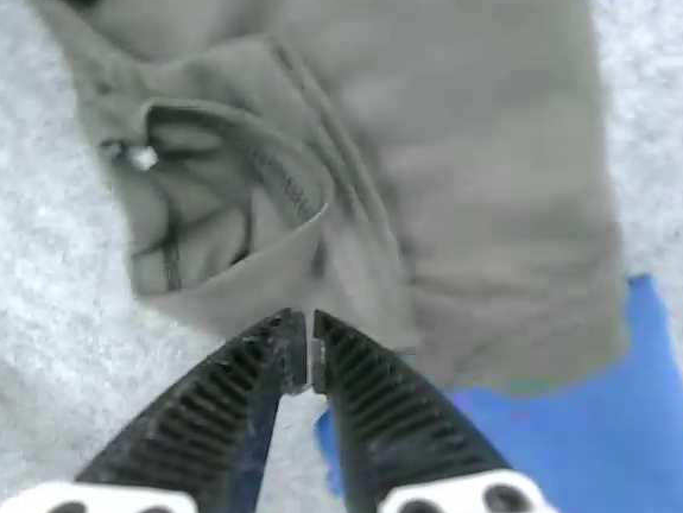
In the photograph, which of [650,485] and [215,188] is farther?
[650,485]

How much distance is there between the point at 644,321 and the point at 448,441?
137mm

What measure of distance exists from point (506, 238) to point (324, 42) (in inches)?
3.46

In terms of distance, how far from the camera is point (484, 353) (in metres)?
0.198

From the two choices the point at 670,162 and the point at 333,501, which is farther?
the point at 333,501

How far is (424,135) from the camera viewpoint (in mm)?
179

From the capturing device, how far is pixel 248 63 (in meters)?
0.164

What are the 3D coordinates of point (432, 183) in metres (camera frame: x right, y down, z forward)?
(0.031, -0.025, 0.184)

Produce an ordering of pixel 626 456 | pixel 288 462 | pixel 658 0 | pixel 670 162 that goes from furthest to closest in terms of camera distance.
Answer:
pixel 288 462
pixel 626 456
pixel 670 162
pixel 658 0

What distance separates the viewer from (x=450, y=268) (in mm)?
190

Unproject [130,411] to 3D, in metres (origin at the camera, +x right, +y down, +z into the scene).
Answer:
(-0.095, 0.070, 0.242)

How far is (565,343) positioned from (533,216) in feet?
0.154

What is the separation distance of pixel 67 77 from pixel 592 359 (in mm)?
200

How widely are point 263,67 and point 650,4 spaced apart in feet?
0.383

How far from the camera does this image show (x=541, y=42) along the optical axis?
0.543 feet

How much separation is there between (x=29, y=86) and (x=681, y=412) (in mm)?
261

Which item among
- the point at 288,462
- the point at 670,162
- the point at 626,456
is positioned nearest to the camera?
the point at 670,162

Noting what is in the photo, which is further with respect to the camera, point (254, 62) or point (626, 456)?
point (626, 456)

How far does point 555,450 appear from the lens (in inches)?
8.80

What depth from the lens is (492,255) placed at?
0.614 ft

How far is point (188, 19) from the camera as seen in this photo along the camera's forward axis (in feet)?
0.542

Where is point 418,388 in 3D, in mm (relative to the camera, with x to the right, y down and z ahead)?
(15, 25, 103)

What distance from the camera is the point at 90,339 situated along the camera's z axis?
0.224 m
